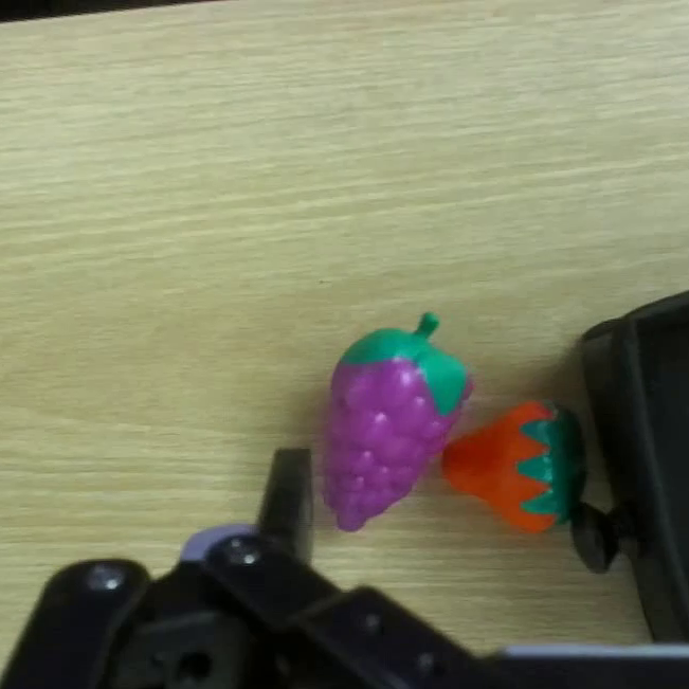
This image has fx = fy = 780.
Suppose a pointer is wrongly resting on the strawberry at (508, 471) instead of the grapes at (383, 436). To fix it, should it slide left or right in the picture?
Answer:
Left
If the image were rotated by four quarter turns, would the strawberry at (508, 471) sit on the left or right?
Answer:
Right
